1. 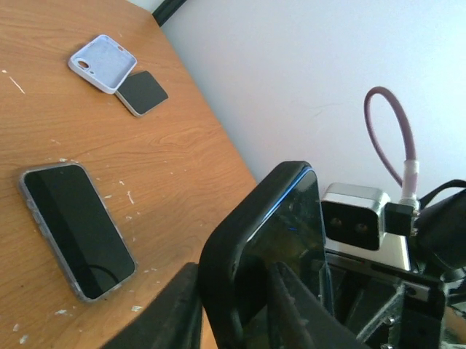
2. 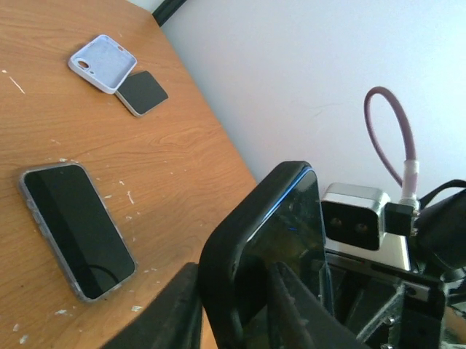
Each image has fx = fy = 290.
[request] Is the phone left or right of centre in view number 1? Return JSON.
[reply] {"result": "left"}
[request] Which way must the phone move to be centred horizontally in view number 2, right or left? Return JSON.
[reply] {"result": "right"}
